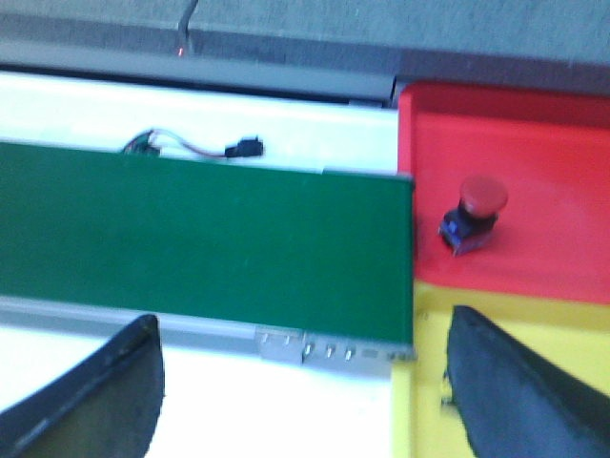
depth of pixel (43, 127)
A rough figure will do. Roughly 53 centimetres from the viewpoint.
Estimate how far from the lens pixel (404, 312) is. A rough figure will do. The depth is 34 centimetres.
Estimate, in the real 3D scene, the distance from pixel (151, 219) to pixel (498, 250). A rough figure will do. It's about 31 centimetres.
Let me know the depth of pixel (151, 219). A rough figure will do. About 38 centimetres from the camera.
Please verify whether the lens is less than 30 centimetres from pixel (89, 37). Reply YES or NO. NO
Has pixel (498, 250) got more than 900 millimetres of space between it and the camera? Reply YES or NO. NO
